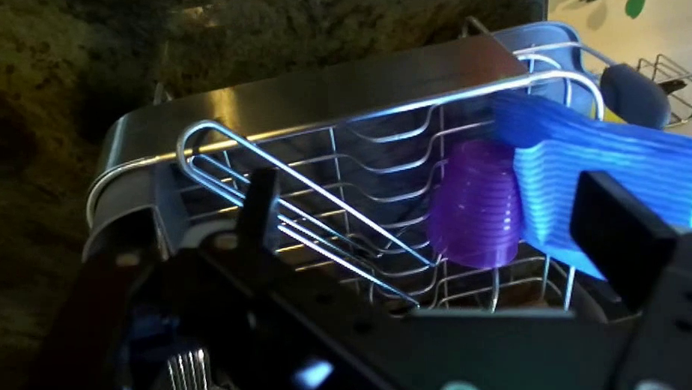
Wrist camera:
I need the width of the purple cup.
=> In reality, the purple cup is 2.8 in wide.
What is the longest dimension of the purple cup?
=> The span of the purple cup along its longest direction is 4.0 in.
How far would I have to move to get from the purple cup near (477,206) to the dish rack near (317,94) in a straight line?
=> From the purple cup to the dish rack it is 6.2 in.
